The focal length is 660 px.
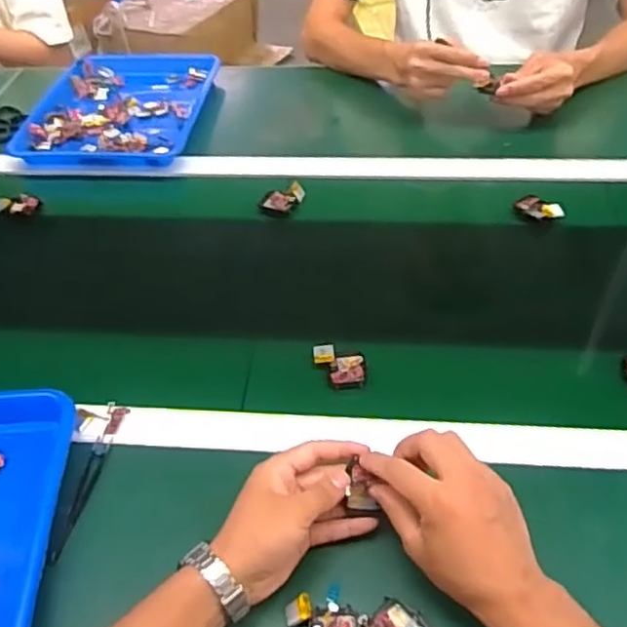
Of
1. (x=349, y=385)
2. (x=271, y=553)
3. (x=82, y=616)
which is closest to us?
(x=271, y=553)

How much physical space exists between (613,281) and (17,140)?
0.866 meters

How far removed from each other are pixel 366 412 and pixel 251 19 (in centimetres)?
230.0

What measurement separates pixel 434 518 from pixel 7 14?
3.848 feet

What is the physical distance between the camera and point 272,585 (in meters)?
0.452

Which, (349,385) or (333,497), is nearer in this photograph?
(333,497)

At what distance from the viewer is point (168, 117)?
99.0 centimetres

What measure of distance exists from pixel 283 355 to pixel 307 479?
16.7 centimetres

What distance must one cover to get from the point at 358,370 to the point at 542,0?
76.2cm

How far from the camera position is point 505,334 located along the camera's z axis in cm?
117.9

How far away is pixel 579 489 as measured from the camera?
20.27 inches

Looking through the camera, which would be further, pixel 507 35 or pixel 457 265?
pixel 457 265

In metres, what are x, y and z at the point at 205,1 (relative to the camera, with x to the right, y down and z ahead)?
(-0.392, -1.124, 2.455)

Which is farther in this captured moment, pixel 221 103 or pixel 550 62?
pixel 221 103

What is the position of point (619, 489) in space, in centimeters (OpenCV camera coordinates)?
(24.3, 14.0, 51.6)

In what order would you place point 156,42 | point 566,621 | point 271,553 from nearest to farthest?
point 566,621 < point 271,553 < point 156,42

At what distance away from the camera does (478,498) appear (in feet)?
1.385

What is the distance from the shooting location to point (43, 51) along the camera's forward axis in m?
1.204

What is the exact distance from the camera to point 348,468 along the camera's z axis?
1.601 feet

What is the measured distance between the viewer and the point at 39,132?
934 millimetres

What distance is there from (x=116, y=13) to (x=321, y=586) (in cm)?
233.0

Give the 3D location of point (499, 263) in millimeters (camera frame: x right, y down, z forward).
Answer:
(326, -86, 1163)

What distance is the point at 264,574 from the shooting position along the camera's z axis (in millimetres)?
440
